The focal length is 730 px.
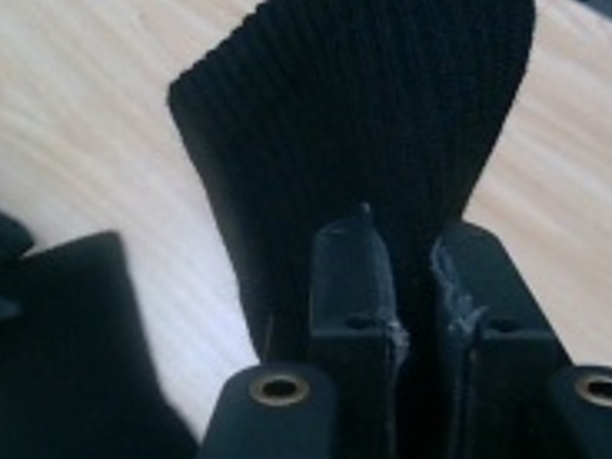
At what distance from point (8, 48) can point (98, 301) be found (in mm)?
199

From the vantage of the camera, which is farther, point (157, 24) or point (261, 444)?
point (157, 24)

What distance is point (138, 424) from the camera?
290 millimetres

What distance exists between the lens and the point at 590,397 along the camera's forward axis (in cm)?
6.9

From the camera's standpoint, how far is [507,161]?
0.40 m

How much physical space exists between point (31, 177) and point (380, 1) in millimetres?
303

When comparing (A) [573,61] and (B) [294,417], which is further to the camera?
(A) [573,61]

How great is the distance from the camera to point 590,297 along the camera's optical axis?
13.56 inches

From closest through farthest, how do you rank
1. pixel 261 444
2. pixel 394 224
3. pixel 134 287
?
1. pixel 261 444
2. pixel 394 224
3. pixel 134 287

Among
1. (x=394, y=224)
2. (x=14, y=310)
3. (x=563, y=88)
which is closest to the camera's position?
(x=394, y=224)

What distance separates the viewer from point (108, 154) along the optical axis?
386 mm

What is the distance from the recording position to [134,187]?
0.37 meters

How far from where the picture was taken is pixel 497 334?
0.247ft

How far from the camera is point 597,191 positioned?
0.39 meters

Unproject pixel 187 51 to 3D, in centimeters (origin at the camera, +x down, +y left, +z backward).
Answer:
(-10.8, 7.1, -44.4)

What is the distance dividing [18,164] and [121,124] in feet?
0.19

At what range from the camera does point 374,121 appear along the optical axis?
110 millimetres

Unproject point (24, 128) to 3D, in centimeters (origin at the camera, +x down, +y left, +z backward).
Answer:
(-5.5, 15.1, -39.5)

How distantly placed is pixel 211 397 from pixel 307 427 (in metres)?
0.24

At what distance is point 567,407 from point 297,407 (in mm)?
26

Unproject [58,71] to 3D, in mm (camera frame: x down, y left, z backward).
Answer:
(-92, 143, -426)

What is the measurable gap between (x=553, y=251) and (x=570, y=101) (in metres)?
0.12
